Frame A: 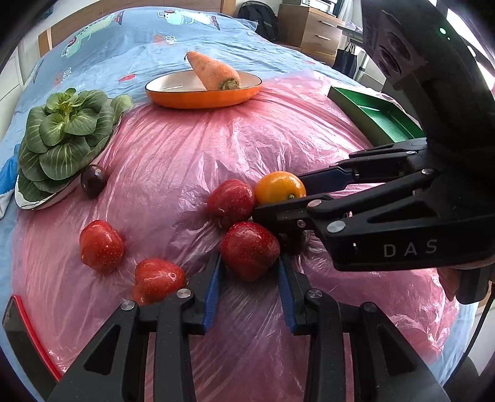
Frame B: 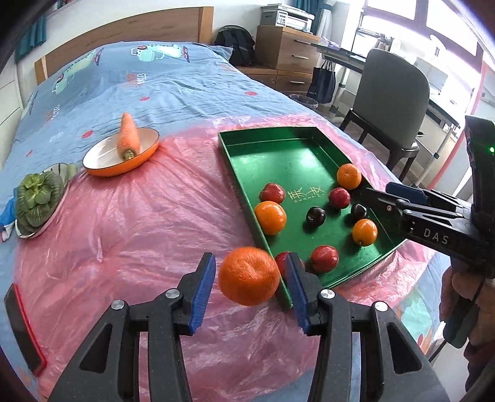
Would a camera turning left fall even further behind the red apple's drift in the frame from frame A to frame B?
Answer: yes
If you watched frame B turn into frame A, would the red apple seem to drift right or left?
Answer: left
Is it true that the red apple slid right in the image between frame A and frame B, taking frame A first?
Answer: yes
